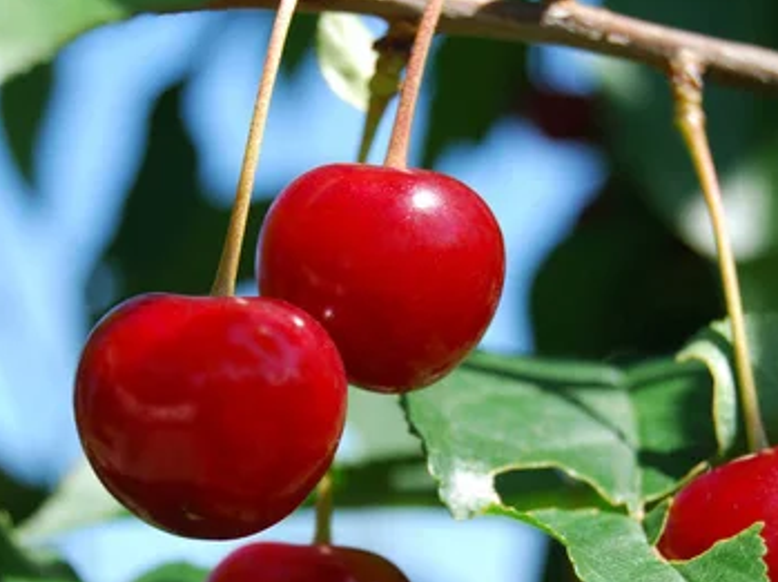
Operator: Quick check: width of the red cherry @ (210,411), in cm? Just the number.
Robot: 1.9
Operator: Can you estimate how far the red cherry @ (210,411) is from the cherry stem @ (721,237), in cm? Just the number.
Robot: 5.2
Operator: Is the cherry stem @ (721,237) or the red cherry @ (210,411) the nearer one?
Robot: red cherry
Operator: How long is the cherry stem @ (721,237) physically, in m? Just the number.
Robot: 0.034
